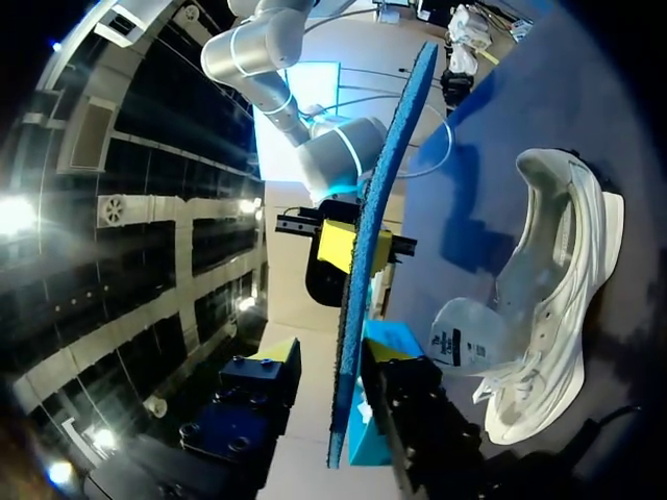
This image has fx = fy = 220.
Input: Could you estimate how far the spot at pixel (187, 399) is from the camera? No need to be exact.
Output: 3.2 meters
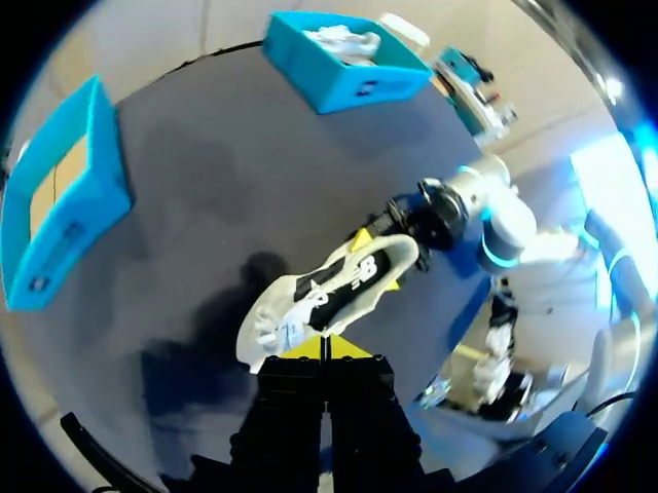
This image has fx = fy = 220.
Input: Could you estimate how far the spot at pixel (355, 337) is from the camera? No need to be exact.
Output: 0.4 meters
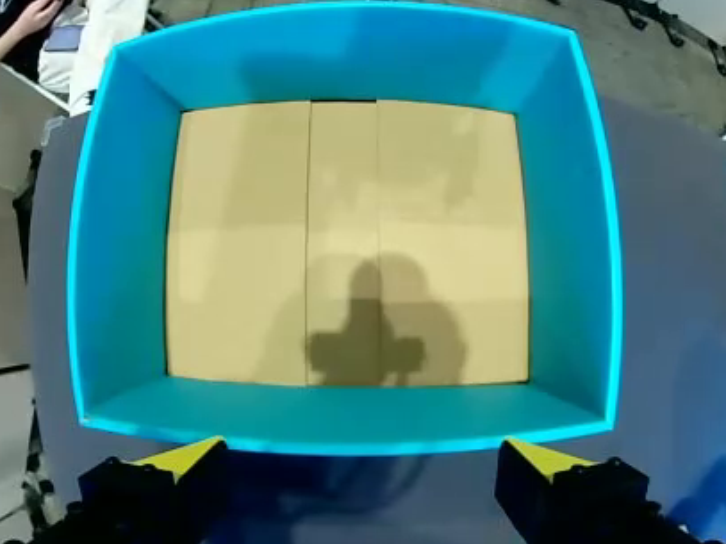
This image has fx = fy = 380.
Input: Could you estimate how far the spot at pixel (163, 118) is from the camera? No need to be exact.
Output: 0.3 meters
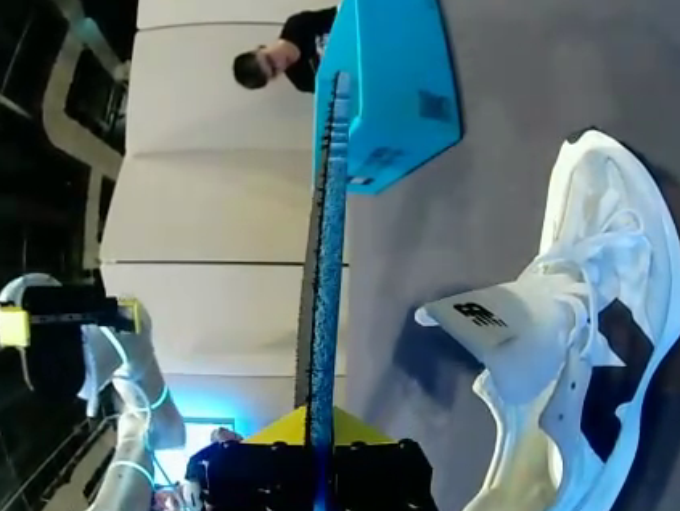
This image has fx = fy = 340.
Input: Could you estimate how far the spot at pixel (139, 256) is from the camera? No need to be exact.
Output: 1.5 meters
